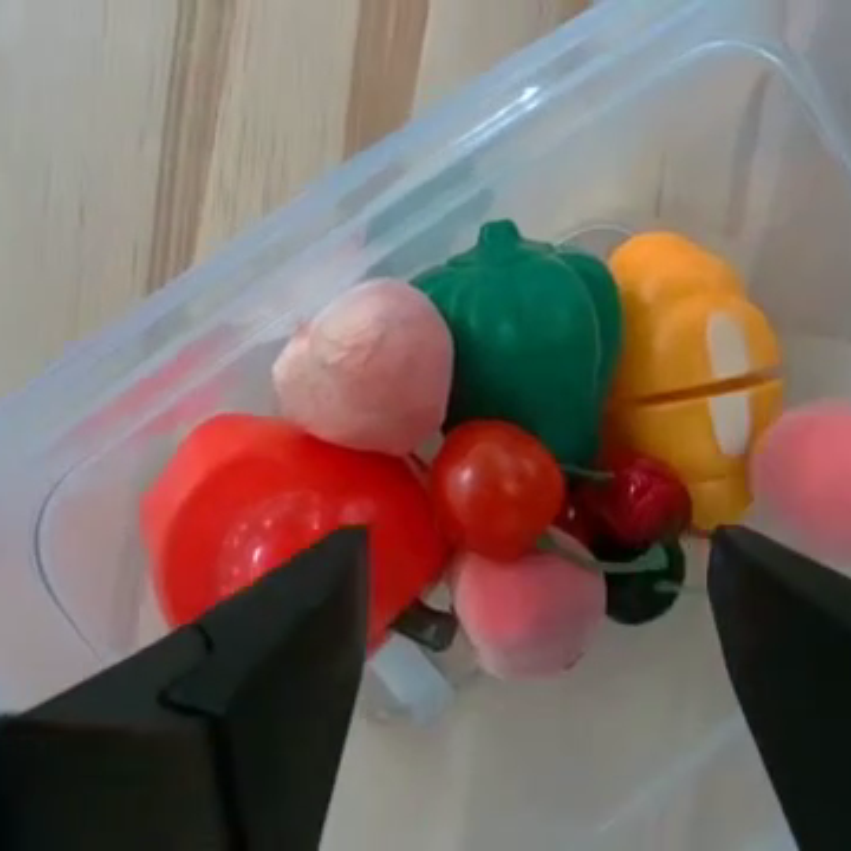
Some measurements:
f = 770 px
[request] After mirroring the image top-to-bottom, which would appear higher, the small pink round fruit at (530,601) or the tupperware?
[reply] the small pink round fruit
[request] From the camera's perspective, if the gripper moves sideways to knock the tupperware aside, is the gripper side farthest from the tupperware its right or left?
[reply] left
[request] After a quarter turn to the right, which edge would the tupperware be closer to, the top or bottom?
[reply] bottom
